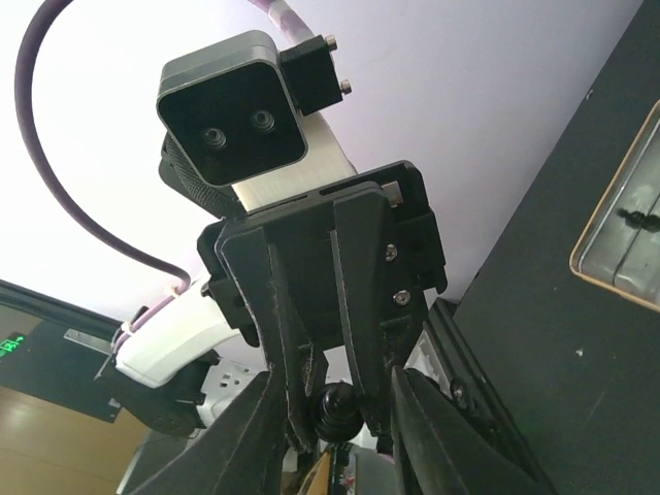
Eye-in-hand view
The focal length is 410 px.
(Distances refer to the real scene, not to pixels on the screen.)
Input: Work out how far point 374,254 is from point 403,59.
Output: 565mm
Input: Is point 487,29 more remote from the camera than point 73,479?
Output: No
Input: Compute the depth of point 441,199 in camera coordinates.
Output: 680mm
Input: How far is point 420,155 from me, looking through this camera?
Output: 655mm
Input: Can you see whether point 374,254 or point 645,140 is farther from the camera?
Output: Point 645,140
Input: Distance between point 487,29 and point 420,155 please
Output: 203mm
